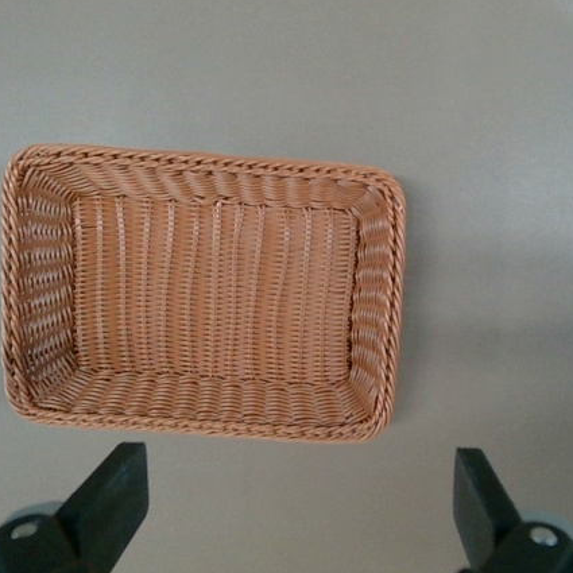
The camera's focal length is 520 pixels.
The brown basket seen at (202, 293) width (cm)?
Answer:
Approx. 24.4cm
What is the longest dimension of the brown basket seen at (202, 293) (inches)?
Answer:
Approx. 13.6in
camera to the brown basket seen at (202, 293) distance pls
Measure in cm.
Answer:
Approx. 51.2cm
